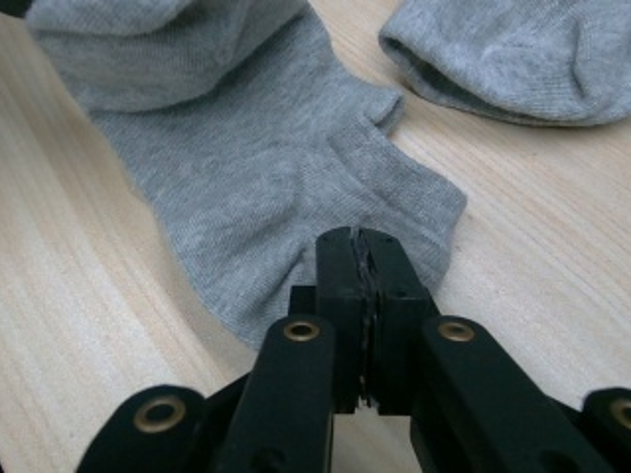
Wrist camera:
How far from the camera would you say point (355, 135) is, in inches? Reply in plain English.

The camera depth at point (355, 135) is 4.5 in.

How far from the camera would you say point (176, 146) is, in inches? Reply in plain English.

The camera depth at point (176, 146) is 5.3 in.

How far from the camera would you say point (196, 225) is, in inches? Reply in plain English.

The camera depth at point (196, 225) is 4.2 in.

How far from the camera would you say point (533, 174) is, in inches? Reply in plain English.

The camera depth at point (533, 174) is 5.0 in.

How far from the camera would you say point (150, 170) is, in inches? Reply in plain English.

The camera depth at point (150, 170) is 5.2 in.

How far from the camera would you say point (482, 359) is, in inches? Reply in plain English.

The camera depth at point (482, 359) is 2.4 in.

